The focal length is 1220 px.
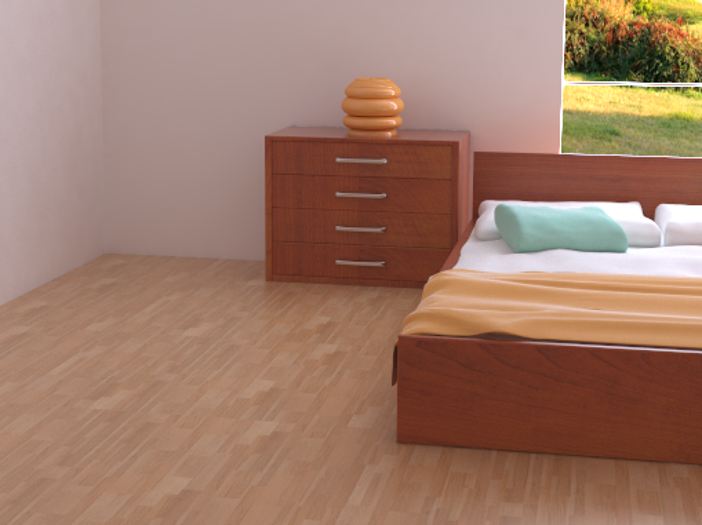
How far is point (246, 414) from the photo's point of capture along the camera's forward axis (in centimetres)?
353

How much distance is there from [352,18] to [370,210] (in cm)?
90

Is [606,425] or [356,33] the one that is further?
[356,33]

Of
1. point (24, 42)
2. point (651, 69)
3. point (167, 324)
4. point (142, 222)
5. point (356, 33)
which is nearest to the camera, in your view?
point (167, 324)

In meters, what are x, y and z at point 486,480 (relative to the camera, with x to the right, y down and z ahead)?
(0.33, 0.54, 3.05)

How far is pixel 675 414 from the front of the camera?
10.3ft

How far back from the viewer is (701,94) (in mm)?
7093

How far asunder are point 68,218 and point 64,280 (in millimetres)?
298

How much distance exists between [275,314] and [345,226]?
24.6 inches

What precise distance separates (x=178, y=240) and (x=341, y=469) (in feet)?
9.02

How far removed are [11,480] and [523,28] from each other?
121 inches

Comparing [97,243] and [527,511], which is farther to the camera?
[97,243]

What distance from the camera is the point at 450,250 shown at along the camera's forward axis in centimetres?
502

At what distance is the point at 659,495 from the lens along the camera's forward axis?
9.71ft

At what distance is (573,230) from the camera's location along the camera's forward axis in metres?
4.26

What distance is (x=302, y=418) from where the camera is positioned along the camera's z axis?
3495mm

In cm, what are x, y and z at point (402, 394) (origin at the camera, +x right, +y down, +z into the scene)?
(14, 35, 327)

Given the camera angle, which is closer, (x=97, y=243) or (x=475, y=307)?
(x=475, y=307)

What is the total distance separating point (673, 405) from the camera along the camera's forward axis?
313cm

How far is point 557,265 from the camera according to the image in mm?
4055

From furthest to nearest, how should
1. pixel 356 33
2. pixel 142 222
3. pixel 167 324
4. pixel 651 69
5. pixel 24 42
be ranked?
pixel 651 69
pixel 142 222
pixel 356 33
pixel 24 42
pixel 167 324

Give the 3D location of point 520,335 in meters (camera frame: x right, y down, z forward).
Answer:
(0.44, 0.19, 3.20)

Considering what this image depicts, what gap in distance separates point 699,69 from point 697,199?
7.83 ft
